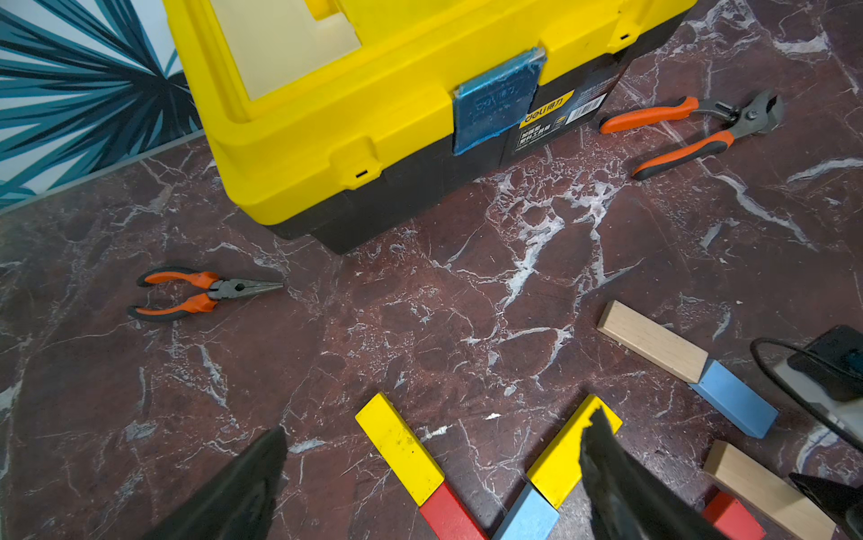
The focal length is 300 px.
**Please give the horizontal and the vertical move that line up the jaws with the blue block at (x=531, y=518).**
8.4 centimetres to the right and 19.9 centimetres down to line up with the blue block at (x=531, y=518).

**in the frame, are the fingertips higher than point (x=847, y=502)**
Yes.

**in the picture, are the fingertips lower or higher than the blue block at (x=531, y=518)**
The fingertips are higher in the picture.

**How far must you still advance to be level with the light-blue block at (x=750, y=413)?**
Approx. 11.8 centimetres.

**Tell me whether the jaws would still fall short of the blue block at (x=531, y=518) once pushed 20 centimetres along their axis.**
No

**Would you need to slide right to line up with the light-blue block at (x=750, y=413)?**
Yes

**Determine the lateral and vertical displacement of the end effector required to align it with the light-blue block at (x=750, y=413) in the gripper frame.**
The in-plane displacement from the gripper axis to the light-blue block at (x=750, y=413) amounts to 27.8 centimetres to the right and 13.5 centimetres down.

